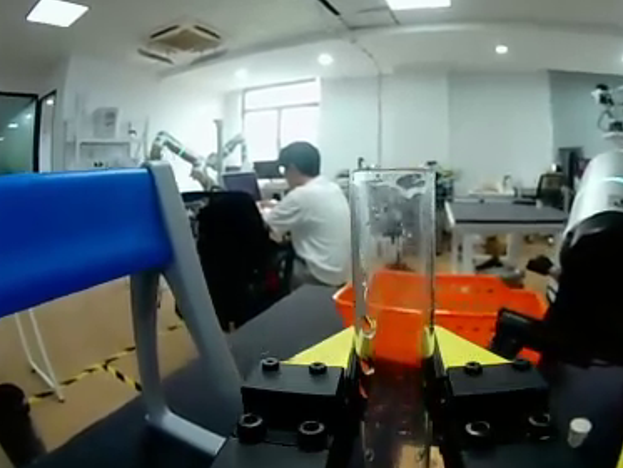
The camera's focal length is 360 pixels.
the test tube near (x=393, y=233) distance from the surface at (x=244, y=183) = 7.6 feet
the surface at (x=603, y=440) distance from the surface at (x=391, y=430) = 1.0 feet
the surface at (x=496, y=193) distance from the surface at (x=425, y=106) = 7.0 feet
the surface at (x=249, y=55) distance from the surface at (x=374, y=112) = 6.9 feet
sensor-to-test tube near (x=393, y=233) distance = 0.3 feet
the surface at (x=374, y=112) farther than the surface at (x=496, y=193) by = 6.0 feet
